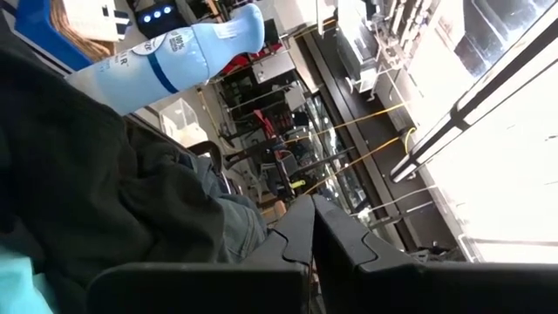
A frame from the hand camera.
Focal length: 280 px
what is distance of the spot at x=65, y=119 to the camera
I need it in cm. I'd estimate 16.2 cm.
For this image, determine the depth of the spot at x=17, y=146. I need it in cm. It's 15.4 cm away.
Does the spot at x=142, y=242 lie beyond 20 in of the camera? no
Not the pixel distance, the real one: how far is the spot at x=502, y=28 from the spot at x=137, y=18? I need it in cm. ~368.3 cm
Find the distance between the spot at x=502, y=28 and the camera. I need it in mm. It's roughly 2070 mm from the lens.
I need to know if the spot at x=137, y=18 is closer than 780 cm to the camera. yes
